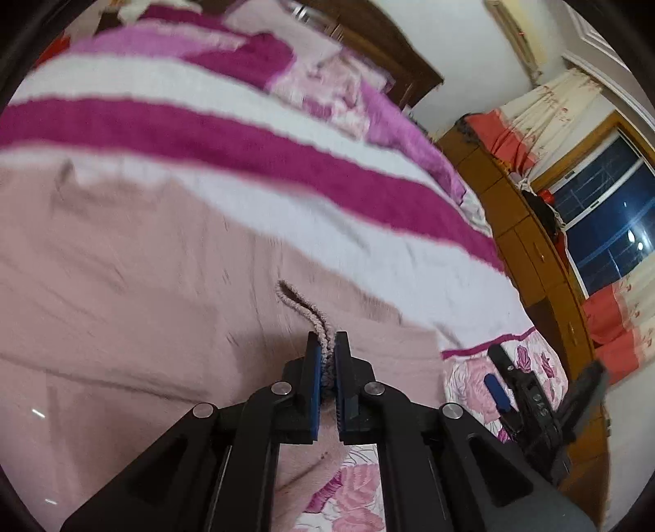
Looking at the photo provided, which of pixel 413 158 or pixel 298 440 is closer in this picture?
pixel 298 440

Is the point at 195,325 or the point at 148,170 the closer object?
the point at 195,325

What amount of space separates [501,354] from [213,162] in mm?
381

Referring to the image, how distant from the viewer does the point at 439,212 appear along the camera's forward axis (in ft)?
1.745

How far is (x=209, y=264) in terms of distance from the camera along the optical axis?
0.217 meters

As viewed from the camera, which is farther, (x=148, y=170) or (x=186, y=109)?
(x=186, y=109)

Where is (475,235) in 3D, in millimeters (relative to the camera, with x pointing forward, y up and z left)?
(661, 123, -445)

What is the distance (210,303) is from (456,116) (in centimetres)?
248.5

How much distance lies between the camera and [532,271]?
123.0 centimetres

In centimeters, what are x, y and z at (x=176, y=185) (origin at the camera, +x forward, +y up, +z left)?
(23.1, 10.1, 16.9)

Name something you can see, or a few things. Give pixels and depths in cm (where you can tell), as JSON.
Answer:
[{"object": "dark blue night window", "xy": [602, 229]}, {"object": "pale pink knitted garment", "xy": [123, 287], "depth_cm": 15.8}, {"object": "magenta-and-white striped bedspread", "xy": [254, 143], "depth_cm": 34.4}]

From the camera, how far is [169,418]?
0.133 m

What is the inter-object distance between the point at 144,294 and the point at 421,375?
32.0 cm

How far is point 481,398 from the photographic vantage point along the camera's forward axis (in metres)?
0.313

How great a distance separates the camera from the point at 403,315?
32.9 cm

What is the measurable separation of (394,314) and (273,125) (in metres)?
0.393

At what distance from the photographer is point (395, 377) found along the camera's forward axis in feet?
0.879

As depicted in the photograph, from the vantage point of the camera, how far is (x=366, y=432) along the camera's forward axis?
0.216 feet
